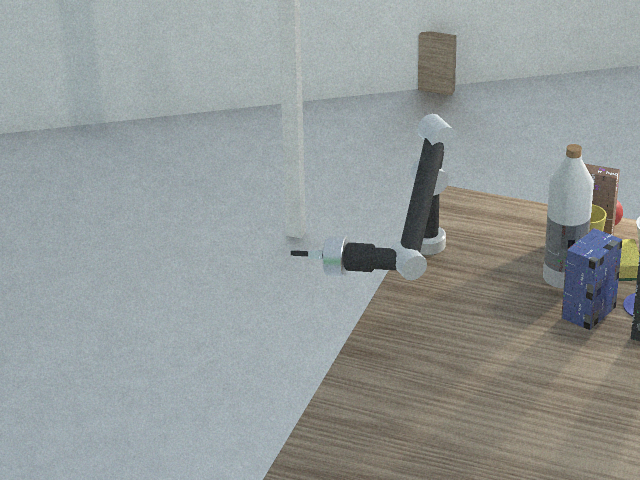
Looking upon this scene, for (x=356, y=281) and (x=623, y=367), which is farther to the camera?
(x=356, y=281)

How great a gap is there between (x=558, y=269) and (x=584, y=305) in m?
0.143

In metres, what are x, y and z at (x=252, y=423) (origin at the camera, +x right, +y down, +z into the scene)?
(-0.183, 0.498, 4.548)

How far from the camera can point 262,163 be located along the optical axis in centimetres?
568.0

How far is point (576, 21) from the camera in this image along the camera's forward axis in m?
6.064

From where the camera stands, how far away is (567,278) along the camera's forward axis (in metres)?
3.305

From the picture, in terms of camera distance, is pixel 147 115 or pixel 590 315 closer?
pixel 590 315

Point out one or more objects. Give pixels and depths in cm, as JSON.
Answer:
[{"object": "box", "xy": [591, 278], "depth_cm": 326.3}]

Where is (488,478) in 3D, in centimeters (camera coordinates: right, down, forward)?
(29.9, 42.4, 297.3)

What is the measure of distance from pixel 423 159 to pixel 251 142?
2439 millimetres

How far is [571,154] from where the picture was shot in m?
3.305

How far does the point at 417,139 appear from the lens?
5.794 metres

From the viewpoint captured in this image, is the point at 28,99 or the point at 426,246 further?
the point at 28,99

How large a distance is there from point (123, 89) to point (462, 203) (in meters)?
2.413

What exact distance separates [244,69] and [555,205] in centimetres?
272.2

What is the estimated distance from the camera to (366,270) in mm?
3377

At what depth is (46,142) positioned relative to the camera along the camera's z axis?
582.3 centimetres

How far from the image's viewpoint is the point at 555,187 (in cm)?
333.5
